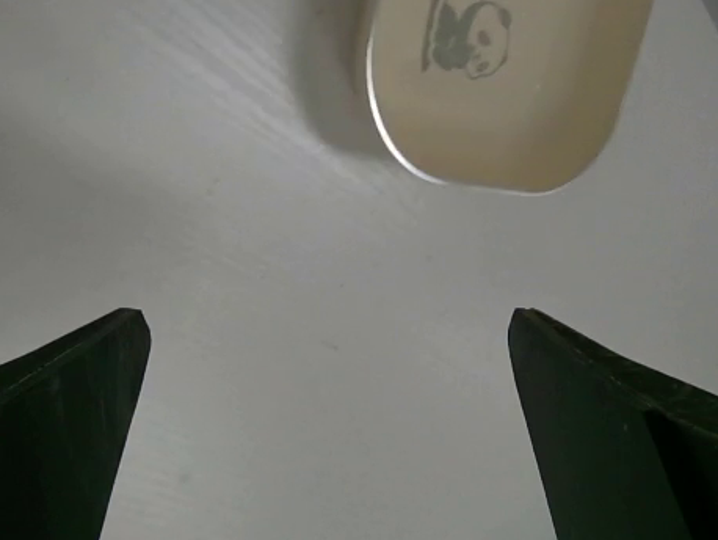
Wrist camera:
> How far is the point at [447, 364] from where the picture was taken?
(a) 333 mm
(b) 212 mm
(a)
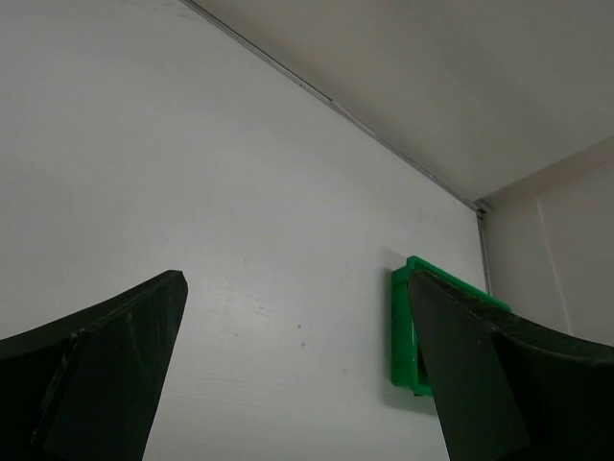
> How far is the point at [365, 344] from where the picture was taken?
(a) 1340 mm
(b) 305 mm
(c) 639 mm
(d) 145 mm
(c)
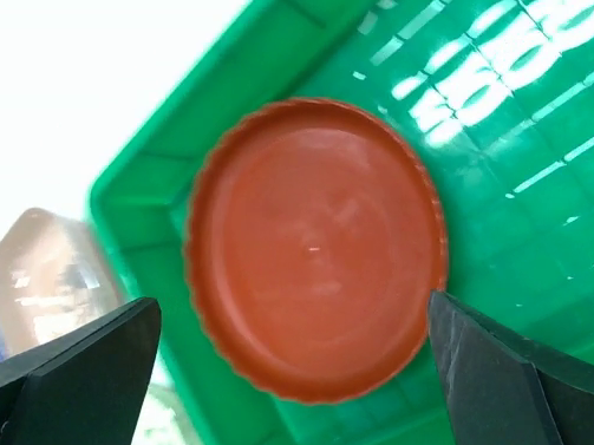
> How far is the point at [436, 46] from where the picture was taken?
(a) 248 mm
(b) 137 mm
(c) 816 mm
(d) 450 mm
(a)
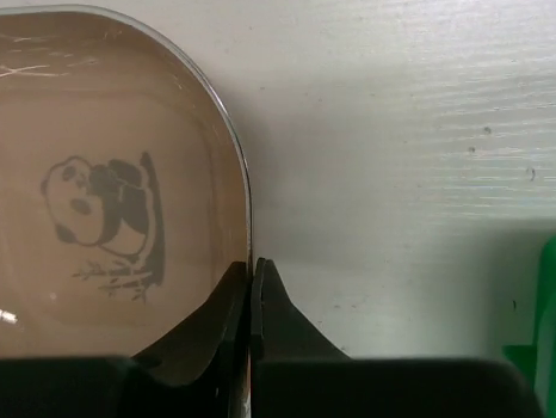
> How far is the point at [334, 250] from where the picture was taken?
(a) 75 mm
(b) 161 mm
(b)
